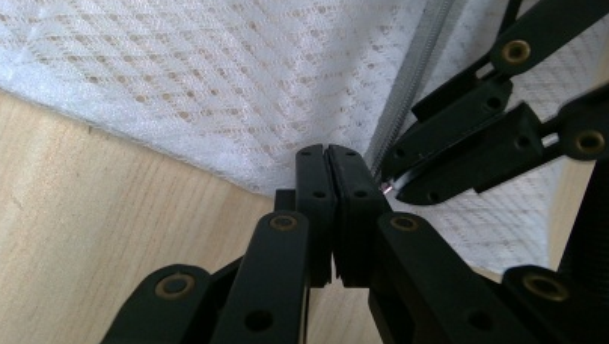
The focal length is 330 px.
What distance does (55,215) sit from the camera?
96mm

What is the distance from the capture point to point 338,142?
113 mm

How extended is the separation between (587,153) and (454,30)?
0.07 meters

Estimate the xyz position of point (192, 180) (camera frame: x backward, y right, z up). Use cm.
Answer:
(-10.4, -3.6, -0.3)

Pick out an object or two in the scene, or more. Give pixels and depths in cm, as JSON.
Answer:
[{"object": "zip", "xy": [404, 83], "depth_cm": 11.7}]

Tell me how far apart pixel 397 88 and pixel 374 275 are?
0.243 ft

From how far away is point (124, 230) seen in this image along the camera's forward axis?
100mm

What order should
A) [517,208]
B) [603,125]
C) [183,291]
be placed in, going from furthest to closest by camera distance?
[517,208]
[603,125]
[183,291]

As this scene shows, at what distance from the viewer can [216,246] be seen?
0.11m

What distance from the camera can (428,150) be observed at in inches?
3.65

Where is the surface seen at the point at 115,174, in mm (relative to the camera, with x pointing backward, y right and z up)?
(-100, -58, -1)

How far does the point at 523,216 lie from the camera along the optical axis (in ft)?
0.42

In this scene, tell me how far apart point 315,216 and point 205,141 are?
5.6 centimetres

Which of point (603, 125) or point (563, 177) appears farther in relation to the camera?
point (563, 177)

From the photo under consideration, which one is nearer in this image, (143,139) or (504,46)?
(504,46)

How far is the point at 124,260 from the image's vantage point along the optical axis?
0.10 meters

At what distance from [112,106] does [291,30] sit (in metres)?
0.06

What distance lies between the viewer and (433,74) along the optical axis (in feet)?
0.39
